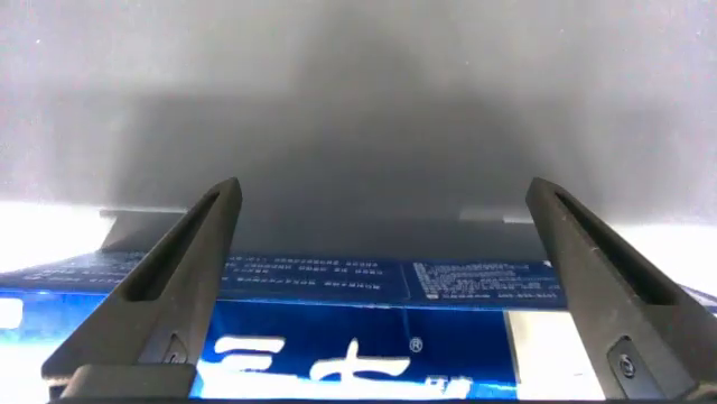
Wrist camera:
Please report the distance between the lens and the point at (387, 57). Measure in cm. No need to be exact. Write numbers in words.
Sixteen centimetres
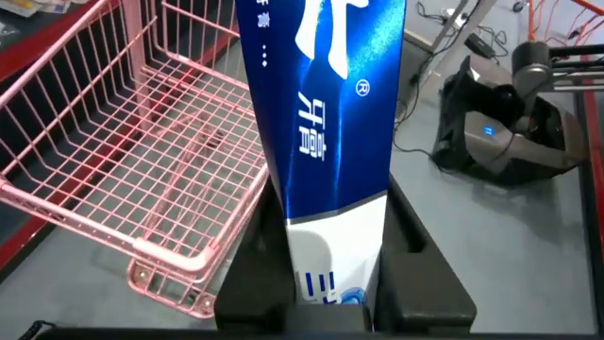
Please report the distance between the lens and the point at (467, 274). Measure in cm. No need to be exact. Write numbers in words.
One hundred eighteen centimetres
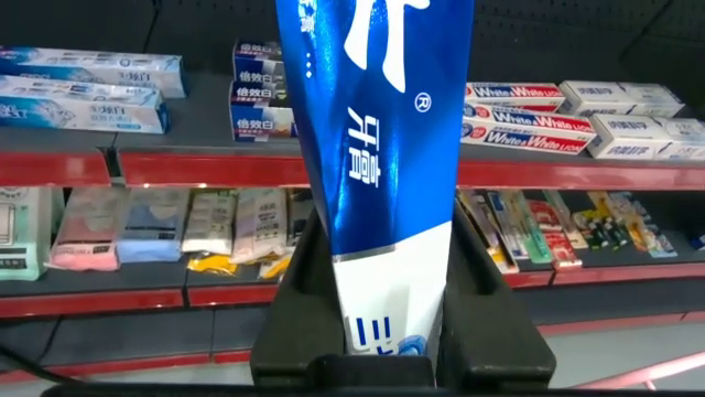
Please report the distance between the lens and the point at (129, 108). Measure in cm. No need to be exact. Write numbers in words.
Thirty-nine centimetres
